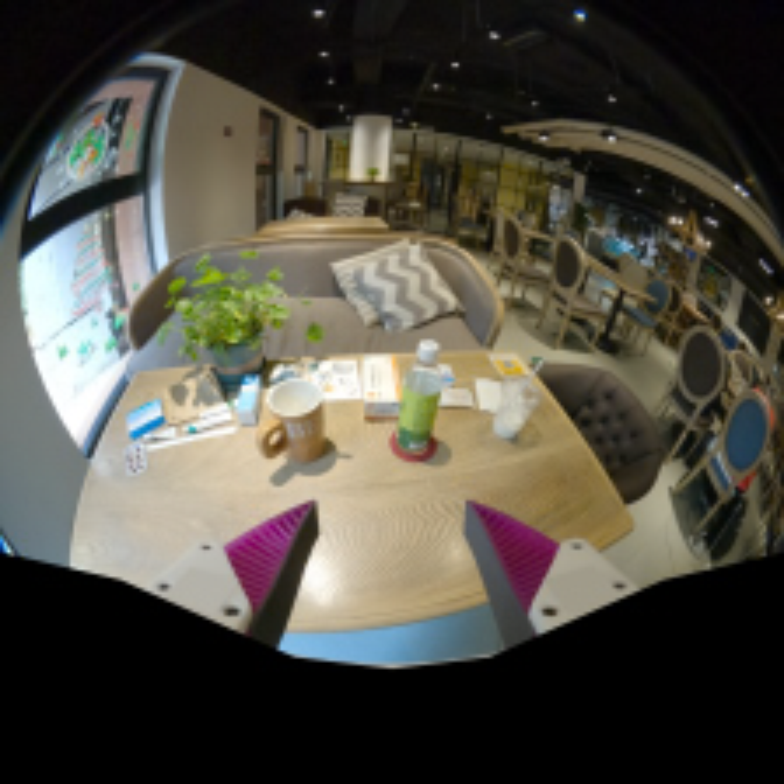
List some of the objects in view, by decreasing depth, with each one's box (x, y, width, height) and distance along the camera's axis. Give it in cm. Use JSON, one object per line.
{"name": "gray chevron pillow", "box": [332, 192, 36, 25], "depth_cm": 343.0}
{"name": "wooden chair", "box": [497, 214, 53, 90], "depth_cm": 277.2}
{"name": "wooden chair", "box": [536, 234, 70, 116], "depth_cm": 204.9}
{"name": "gray sofa", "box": [126, 231, 378, 147], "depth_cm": 148.4}
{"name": "gray chevron pillow", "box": [329, 238, 81, 88], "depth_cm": 141.3}
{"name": "gray chevron pillow", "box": [354, 248, 108, 84], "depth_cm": 136.4}
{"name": "dark tufted armchair", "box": [539, 364, 126, 140], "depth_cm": 84.7}
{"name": "white orange box", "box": [360, 357, 42, 63], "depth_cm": 64.7}
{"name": "small blue white box", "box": [234, 374, 28, 53], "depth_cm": 55.6}
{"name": "green potted plant", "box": [158, 256, 132, 126], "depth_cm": 53.2}
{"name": "small blue white box", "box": [126, 399, 38, 39], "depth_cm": 51.3}
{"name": "brown mug", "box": [256, 378, 70, 84], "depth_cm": 51.0}
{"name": "green bottle", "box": [396, 340, 45, 115], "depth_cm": 46.0}

